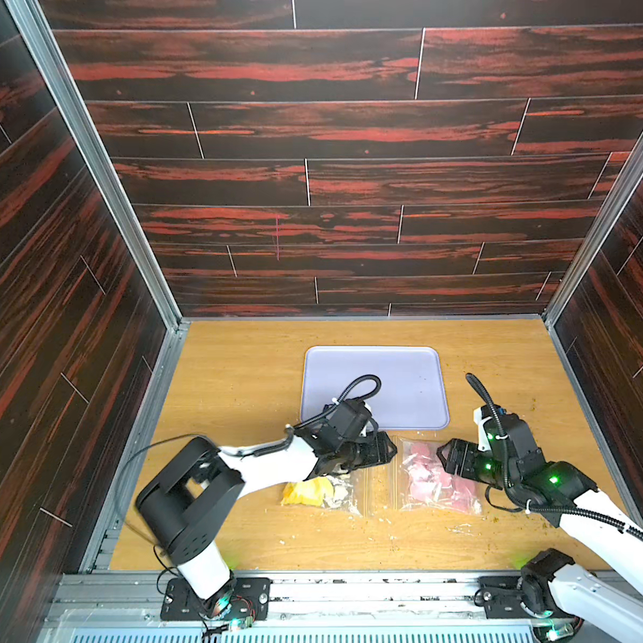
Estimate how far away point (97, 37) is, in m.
0.709
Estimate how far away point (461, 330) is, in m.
1.198
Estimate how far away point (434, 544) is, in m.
0.818
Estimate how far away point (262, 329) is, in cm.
120.7
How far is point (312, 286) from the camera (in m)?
1.136
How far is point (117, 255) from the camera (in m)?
0.968
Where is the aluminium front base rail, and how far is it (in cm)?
(312, 606), 75.6 cm
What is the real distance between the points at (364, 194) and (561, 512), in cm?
75.3
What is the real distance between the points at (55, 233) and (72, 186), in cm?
12.3
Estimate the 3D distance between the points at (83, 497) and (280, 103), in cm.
91.7
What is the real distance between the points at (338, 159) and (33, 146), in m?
0.568
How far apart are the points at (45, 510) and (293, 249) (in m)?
0.777
